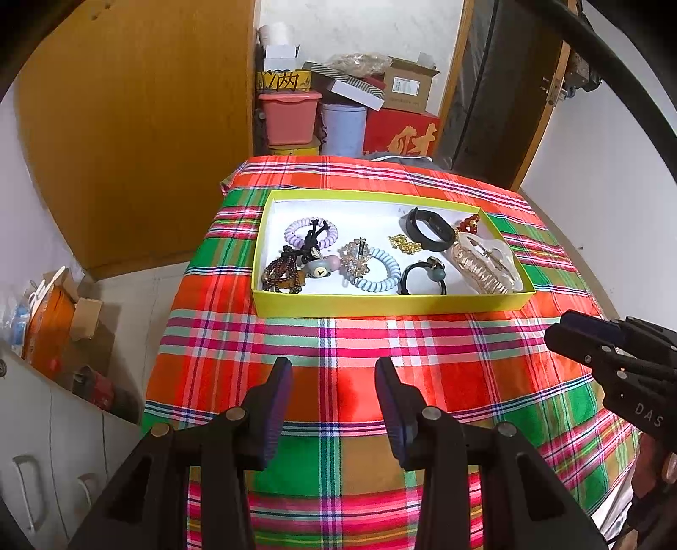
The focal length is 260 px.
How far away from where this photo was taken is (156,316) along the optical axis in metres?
0.73

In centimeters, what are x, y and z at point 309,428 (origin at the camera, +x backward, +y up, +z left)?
(-16.0, -9.0, 1.8)

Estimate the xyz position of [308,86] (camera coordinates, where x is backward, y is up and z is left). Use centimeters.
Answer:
(-71.8, 75.9, 9.9)

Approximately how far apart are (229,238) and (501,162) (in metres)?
2.13

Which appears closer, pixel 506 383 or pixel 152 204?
pixel 506 383

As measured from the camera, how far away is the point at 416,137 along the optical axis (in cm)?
105.1

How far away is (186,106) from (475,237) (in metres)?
0.70

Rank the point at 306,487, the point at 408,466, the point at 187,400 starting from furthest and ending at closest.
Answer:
1. the point at 187,400
2. the point at 306,487
3. the point at 408,466

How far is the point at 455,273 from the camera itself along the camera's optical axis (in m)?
0.26

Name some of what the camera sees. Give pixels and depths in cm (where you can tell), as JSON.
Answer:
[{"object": "blue coil tie", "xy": [376, 271]}, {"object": "plaid tablecloth", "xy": [338, 338], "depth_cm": 20.5}, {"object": "black band", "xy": [429, 230]}, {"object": "lilac coil tie", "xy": [290, 234]}, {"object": "small gold chain", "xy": [404, 244]}, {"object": "grey bead", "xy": [438, 274], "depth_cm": 24.5}]

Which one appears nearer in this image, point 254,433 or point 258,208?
point 254,433

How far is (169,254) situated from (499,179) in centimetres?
220.1

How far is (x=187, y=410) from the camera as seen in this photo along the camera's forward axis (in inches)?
6.00

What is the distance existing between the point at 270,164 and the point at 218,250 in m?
0.21

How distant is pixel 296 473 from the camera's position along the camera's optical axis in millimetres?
139

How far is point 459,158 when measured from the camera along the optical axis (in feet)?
5.34

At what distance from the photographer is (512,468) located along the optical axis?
0.157 feet

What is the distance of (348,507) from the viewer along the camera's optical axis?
0.417ft
